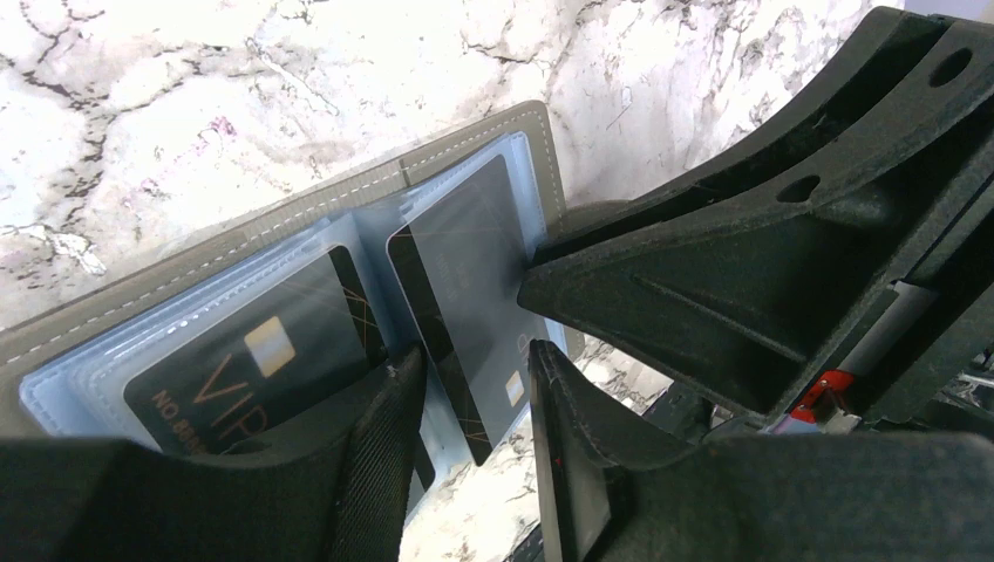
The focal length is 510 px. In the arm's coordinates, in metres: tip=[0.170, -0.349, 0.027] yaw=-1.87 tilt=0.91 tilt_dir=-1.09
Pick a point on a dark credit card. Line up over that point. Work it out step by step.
Dark credit card: at (457, 252)
Where the gripper would land: (464, 344)
Offset right in the image ≈ -0.001 m
Offset up in the image ≈ 0.028 m
Image right, in the arm's axes = (cos(yaw), sin(yaw)) = (cos(-1.87), sin(-1.87)) = (-0.295, -0.956)
Image up, in the arm's axes = (-sin(yaw), cos(yaw)) = (0.956, -0.295)
Move = offset right · image right + offset up · image up = -0.001 · (-0.295, -0.956) + 0.028 · (0.956, -0.295) = (0.027, -0.007) m
Target = tip + move = (0.170, -0.349) + (0.027, -0.007) = (0.197, -0.356) m
Distance to move = √(0.027² + (-0.007)²) = 0.028 m
Lined up before moving (within 0.02 m)? 0.028 ≥ 0.02, so no
